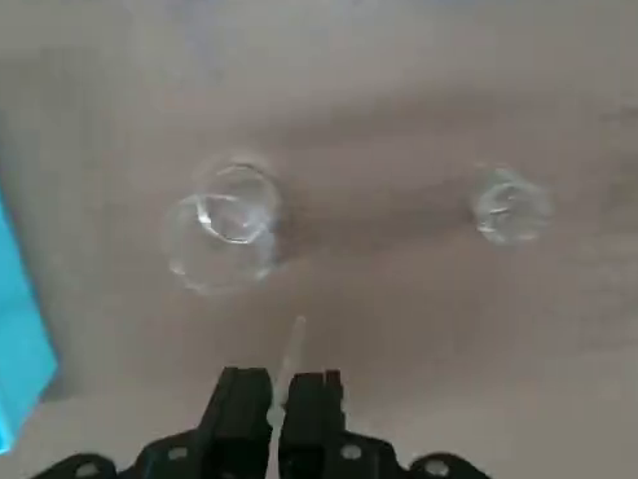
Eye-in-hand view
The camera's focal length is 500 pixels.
the point at (444, 302) depth estimate = 47.4 centimeters
true distance the point at (99, 26) to the point at (242, 222) = 19.3 centimeters
the point at (99, 26) depth from viewpoint = 38.9 centimeters
the point at (246, 157) observed depth = 42.6 centimeters
the point at (463, 242) observed depth = 45.1 centimeters
est. distance the point at (396, 240) to the point at (615, 256) = 20.0 centimeters
depth of the point at (396, 240) = 45.2 centimeters
the point at (615, 256) camera distance = 45.5 centimeters
